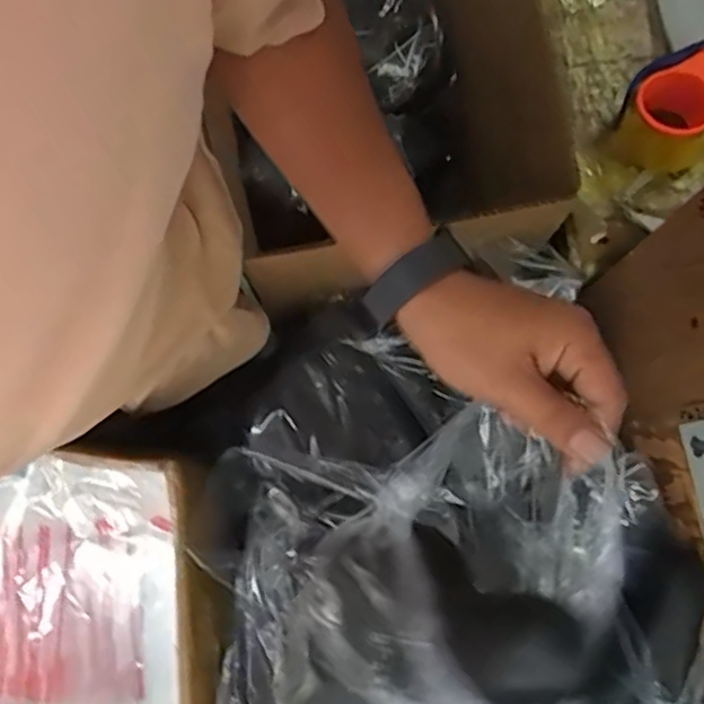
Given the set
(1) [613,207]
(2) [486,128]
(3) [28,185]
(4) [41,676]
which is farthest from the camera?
(2) [486,128]

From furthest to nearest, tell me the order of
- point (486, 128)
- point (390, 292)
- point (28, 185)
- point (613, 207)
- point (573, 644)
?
point (486, 128) > point (613, 207) > point (390, 292) > point (573, 644) > point (28, 185)

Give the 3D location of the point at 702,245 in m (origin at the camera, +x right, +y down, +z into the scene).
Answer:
(0.256, -0.078, 0.522)

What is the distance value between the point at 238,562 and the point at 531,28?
21.35 inches

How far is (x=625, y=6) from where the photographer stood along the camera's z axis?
0.770 metres

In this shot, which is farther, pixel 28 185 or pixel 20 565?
pixel 20 565

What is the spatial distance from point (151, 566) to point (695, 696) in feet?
1.508

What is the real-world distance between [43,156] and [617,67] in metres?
0.667

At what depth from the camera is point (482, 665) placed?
1.173 ft

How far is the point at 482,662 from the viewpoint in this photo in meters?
0.358

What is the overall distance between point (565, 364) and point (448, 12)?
24.27 inches

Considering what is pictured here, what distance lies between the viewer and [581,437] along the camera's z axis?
363 millimetres

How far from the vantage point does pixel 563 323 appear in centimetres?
36.6

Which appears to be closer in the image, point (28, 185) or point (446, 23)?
point (28, 185)

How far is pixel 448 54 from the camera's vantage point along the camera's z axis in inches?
34.22

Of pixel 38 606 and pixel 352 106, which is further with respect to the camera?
pixel 38 606

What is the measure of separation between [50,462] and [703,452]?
1.868 ft

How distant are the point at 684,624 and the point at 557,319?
405 mm

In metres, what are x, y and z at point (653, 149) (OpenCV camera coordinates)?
(0.302, -0.203, 0.715)

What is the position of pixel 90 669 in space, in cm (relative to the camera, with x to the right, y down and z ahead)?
(-23.5, 28.7, 64.9)

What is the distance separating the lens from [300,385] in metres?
0.672

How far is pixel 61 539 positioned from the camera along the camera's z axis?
2.178ft

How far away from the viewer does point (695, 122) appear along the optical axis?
2.302 ft
